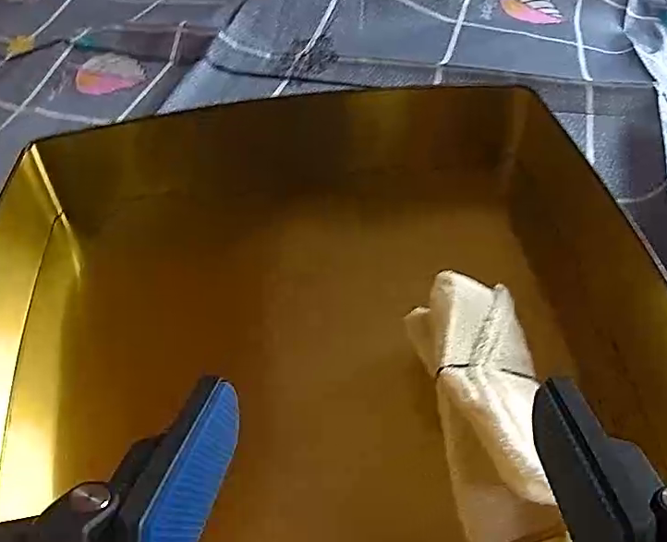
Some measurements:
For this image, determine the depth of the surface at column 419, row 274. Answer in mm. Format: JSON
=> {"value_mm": 264}
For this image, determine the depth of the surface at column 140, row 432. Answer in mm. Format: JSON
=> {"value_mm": 217}
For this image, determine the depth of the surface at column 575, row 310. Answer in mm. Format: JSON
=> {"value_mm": 243}
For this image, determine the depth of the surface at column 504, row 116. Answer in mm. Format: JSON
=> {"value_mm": 288}
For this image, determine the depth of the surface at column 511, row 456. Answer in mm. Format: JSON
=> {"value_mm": 161}
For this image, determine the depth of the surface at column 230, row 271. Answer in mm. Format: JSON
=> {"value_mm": 271}
